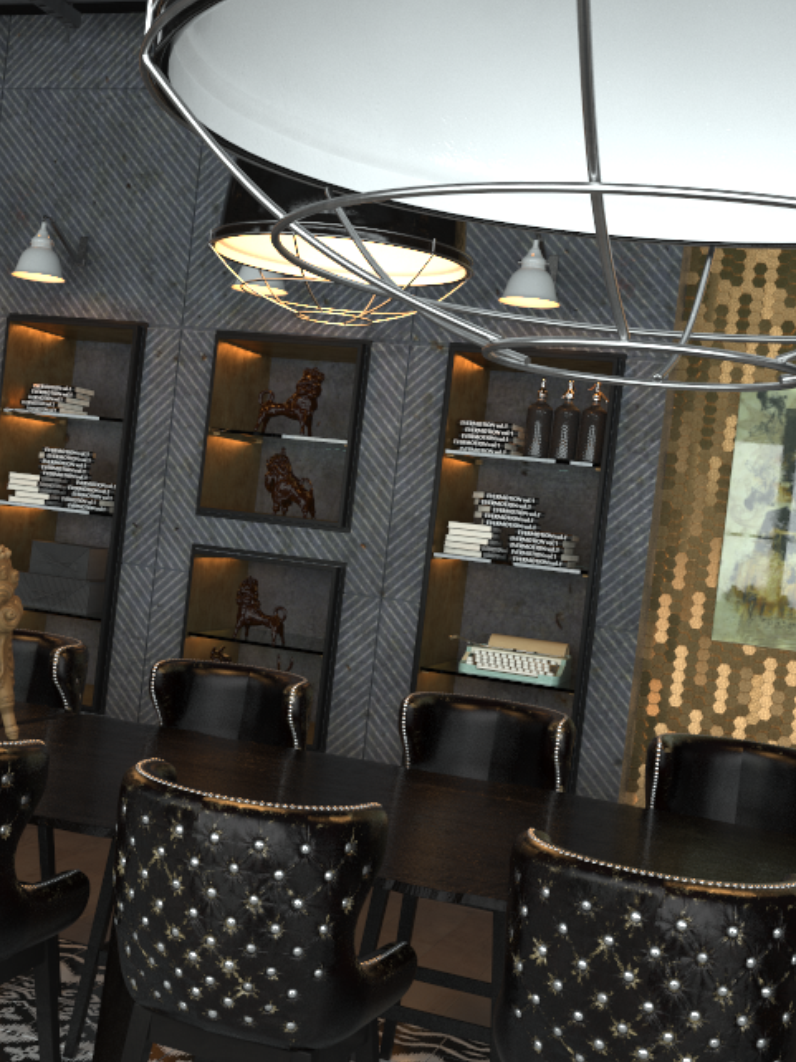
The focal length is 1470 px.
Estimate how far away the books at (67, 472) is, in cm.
712.5
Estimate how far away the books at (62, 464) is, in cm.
715.4
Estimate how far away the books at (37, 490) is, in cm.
717.8
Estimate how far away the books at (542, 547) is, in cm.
630.5
